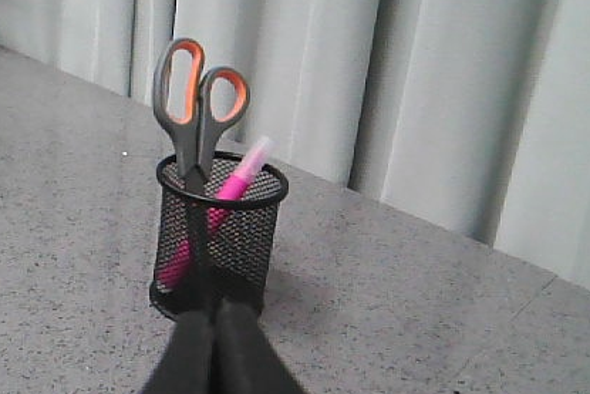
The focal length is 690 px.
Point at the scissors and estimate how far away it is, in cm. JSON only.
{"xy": [194, 132], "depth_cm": 48.1}
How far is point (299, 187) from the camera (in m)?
0.71
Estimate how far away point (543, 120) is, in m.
0.59
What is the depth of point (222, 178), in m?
0.50
